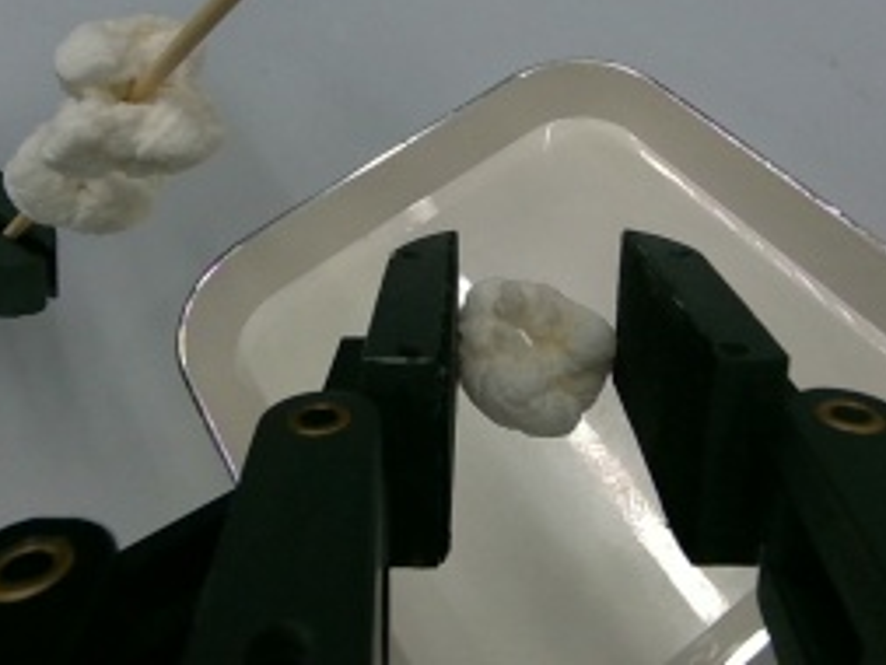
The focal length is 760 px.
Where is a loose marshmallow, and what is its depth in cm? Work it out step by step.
Position in the image: (534, 355)
Endpoints: (499, 425), (555, 293)
Apparent size = √((555 − 499)² + (425 − 293)²) = 143 px
Real size ≈ 1.7 cm
Distance from the camera = focal length × real size / apparent size = 760 × 1.7 / 143 = 9.0 cm
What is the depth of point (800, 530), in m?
0.064
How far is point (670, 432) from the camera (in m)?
0.081
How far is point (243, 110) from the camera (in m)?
0.263
